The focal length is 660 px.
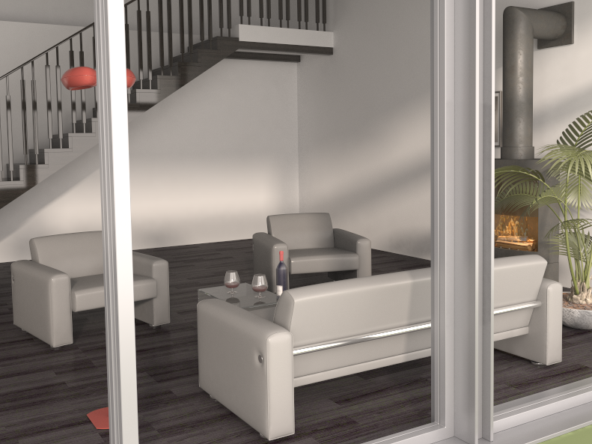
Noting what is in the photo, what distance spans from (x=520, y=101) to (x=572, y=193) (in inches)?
41.4

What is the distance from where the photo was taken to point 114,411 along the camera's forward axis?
231 cm

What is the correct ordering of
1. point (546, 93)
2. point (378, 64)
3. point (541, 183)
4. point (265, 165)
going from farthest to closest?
point (265, 165)
point (378, 64)
point (546, 93)
point (541, 183)

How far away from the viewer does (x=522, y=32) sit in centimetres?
589

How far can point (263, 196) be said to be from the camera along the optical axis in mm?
10136

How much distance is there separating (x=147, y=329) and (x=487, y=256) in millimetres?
2974

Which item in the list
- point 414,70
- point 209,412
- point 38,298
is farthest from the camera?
point 414,70

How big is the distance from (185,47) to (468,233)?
714 centimetres

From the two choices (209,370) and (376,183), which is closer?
(209,370)

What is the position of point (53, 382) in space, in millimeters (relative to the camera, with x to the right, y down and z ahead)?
(-1459, 967, 3997)

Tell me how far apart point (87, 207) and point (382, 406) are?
619 cm

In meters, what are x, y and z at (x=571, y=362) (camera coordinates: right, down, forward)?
(1.74, 0.88, 4.30)

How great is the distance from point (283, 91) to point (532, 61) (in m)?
4.82

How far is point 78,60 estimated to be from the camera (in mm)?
8502

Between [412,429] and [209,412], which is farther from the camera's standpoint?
[209,412]

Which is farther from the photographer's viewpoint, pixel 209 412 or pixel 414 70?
pixel 414 70

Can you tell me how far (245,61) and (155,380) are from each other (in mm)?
6654

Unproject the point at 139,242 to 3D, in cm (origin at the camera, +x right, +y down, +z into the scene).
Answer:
(-217, 29, 917)

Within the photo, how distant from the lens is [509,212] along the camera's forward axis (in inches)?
237

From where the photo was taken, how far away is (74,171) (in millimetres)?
8622

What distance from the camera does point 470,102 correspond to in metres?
2.93

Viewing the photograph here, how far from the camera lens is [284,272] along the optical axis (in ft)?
16.1

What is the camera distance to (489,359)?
310cm
